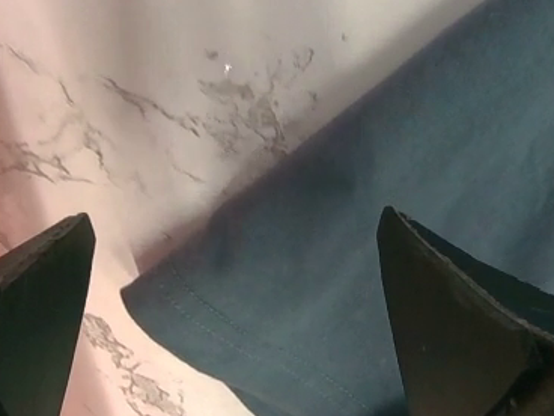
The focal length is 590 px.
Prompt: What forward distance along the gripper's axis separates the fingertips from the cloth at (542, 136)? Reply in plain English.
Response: 0.025 m.

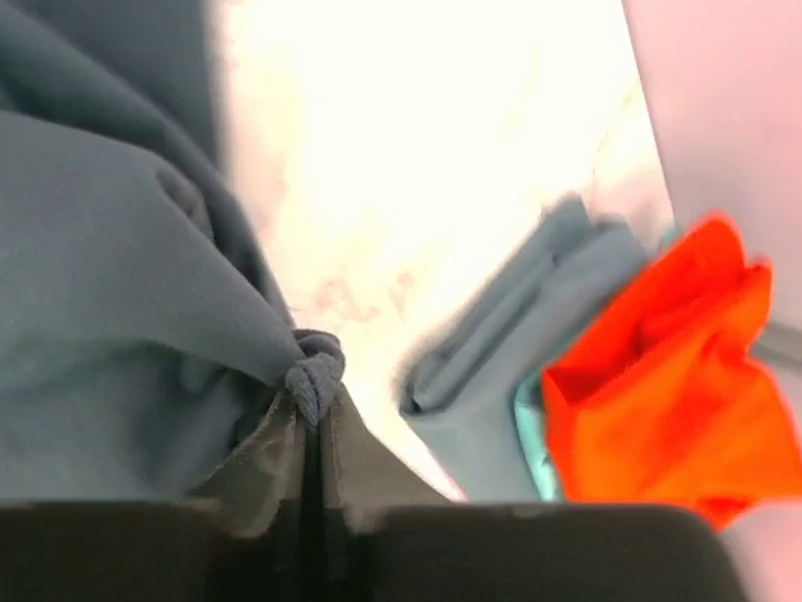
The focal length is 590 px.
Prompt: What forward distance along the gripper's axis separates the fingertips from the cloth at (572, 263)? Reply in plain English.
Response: 0.184 m.

